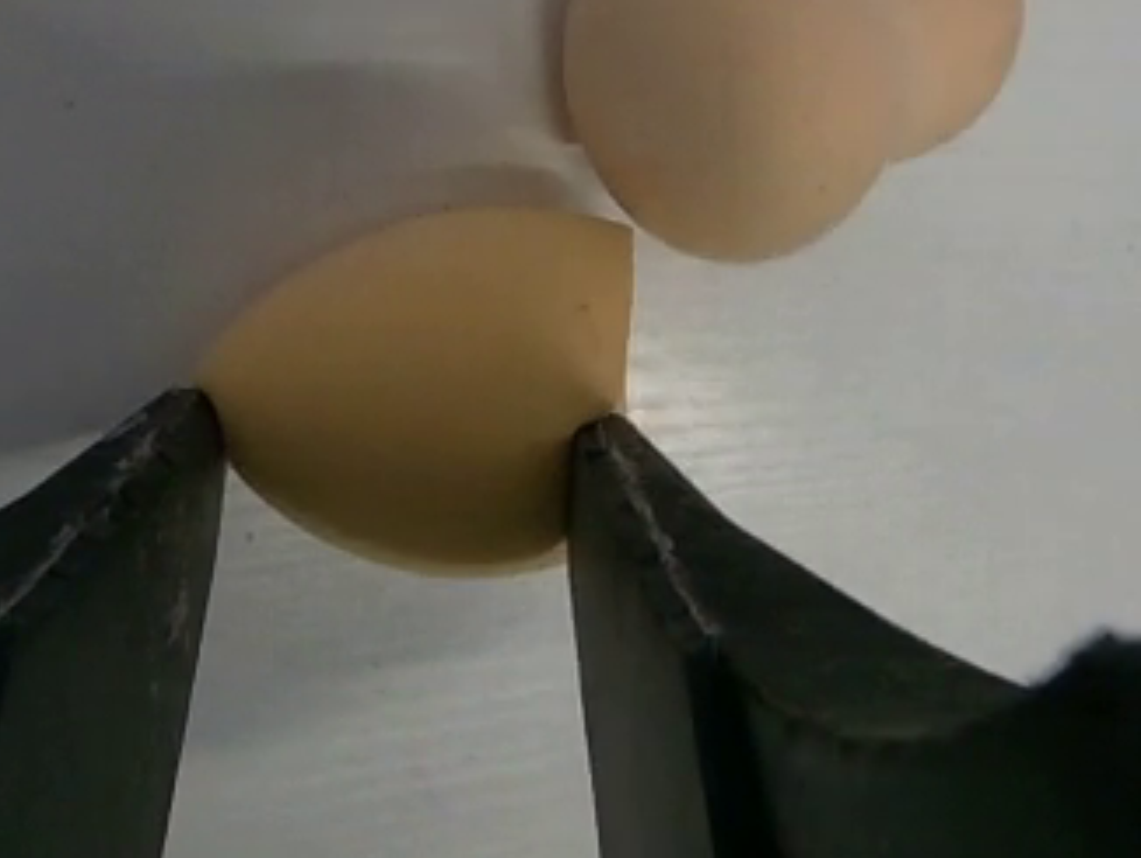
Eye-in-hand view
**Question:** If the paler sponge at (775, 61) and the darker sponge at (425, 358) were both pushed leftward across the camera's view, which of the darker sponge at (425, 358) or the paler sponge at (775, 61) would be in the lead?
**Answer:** the darker sponge

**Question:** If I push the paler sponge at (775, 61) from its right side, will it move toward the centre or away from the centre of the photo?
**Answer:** toward the centre

